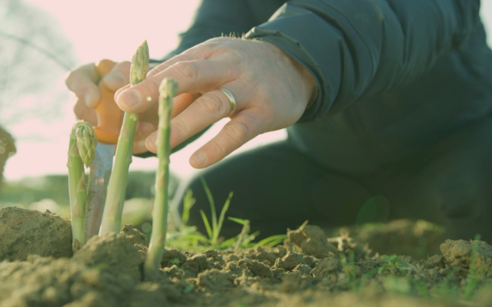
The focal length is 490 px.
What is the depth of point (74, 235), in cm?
48.8
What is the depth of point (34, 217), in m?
0.503
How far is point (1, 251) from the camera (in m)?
0.482
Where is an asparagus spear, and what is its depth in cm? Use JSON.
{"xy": [161, 179], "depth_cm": 39.7}
